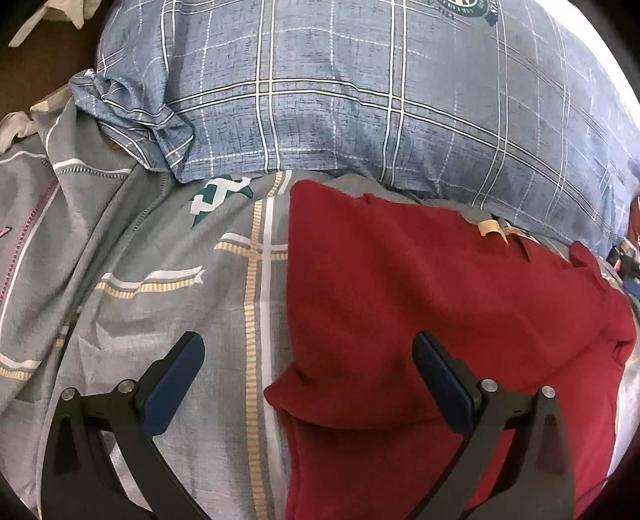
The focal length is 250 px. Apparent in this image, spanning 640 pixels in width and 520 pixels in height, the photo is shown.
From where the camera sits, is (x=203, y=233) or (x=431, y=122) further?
(x=431, y=122)

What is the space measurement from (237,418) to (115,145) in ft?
0.97

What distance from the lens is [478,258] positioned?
6.90 inches

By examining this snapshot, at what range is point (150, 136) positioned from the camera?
0.755ft

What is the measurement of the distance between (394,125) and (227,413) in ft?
0.97

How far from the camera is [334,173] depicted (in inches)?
10.78

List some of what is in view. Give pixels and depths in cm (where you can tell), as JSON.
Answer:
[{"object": "large blue plaid pillow", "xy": [360, 92], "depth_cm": 21.5}, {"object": "dark red garment", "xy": [420, 304]}, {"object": "grey patterned bedsheet", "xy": [160, 280], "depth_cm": 16.6}]

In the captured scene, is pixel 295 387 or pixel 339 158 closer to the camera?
pixel 295 387

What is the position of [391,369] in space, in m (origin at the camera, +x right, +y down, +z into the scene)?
(0.045, 0.058, 0.118)

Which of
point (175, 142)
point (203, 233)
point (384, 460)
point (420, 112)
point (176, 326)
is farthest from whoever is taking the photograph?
point (175, 142)

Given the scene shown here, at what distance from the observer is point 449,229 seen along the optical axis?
204 millimetres

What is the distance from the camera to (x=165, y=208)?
0.777 feet

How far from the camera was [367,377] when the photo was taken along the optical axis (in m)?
0.12

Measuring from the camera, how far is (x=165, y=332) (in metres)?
0.14

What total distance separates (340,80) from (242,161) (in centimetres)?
15.0

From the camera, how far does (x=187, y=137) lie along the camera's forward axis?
25.0 cm

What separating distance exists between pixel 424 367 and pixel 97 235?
25.1cm

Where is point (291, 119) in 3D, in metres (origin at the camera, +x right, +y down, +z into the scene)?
(-0.019, -0.153, 0.235)
